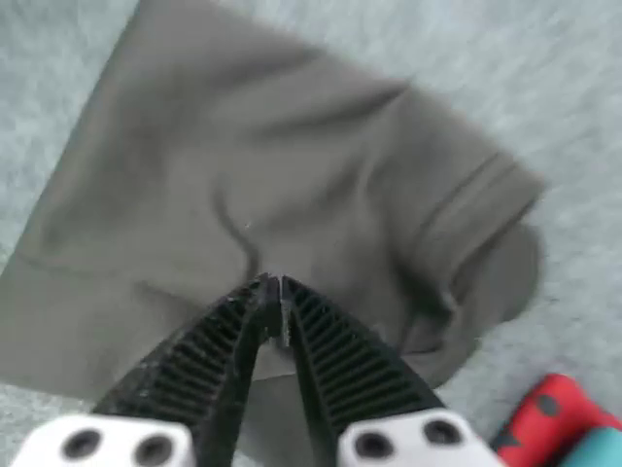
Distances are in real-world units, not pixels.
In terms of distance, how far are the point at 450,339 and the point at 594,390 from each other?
0.311 feet

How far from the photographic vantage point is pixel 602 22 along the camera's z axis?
195 mm

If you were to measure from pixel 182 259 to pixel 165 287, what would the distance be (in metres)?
0.013

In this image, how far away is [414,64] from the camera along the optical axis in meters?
0.184

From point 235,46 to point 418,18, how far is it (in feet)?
0.247

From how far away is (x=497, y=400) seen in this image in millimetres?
213

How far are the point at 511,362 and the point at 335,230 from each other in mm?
109

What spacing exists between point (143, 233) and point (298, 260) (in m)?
0.063

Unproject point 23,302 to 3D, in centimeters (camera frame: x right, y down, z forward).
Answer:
(-11.0, 2.9, 17.2)

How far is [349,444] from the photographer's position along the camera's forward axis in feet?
0.238

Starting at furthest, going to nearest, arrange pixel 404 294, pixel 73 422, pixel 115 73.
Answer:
pixel 404 294, pixel 115 73, pixel 73 422

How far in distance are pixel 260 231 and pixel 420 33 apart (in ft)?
0.342

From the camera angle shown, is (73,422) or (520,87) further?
(520,87)

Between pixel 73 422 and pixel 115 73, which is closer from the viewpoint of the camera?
pixel 73 422

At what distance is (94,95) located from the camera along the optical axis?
0.545ft

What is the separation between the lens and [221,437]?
0.287 ft

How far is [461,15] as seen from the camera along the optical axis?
0.184 meters

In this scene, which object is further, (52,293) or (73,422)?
(52,293)

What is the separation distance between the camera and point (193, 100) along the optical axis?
172mm

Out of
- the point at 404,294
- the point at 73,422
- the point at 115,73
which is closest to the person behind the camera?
the point at 73,422

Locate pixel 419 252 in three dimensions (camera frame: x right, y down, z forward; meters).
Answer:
(0.048, 0.010, 0.186)

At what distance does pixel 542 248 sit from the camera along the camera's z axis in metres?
0.206

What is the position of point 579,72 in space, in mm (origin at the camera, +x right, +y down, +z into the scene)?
(122, -69, 196)
